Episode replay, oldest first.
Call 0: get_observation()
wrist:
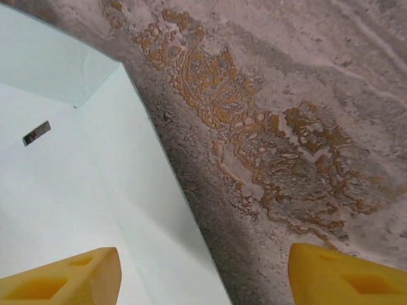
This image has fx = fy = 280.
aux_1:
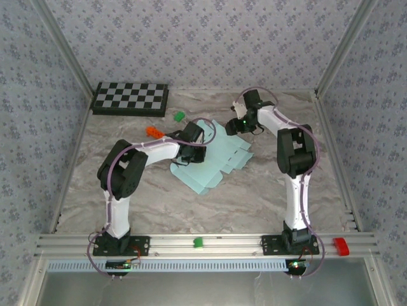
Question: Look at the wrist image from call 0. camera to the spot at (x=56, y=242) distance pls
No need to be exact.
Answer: 144 mm

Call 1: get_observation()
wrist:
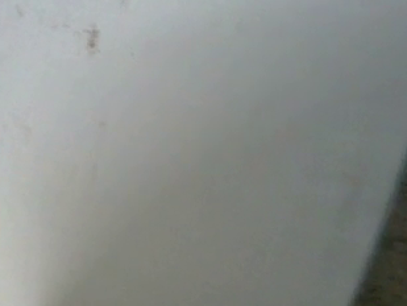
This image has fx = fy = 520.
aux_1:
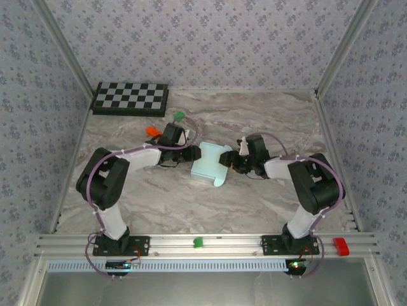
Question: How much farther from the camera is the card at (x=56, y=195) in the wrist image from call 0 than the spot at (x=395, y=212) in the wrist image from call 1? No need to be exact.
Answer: 56 mm

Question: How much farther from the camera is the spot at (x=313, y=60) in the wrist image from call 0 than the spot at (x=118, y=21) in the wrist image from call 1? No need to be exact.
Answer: 25 mm

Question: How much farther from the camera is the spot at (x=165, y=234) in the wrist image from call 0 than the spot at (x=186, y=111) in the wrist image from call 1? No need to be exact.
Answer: 50 mm

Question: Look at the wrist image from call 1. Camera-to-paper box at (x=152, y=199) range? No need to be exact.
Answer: 79 mm

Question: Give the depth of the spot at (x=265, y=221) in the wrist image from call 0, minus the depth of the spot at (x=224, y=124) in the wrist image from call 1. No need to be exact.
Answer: 43 mm

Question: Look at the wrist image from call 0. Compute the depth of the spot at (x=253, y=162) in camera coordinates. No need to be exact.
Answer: 115 mm

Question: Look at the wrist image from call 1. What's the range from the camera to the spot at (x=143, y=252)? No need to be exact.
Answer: 80 mm

